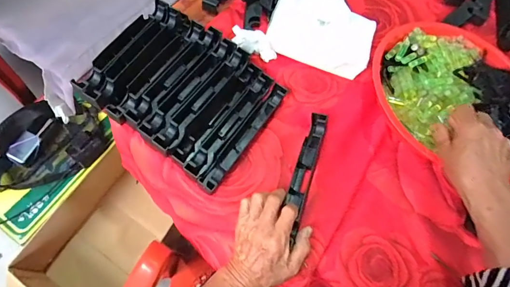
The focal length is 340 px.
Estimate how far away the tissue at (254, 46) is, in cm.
55.1
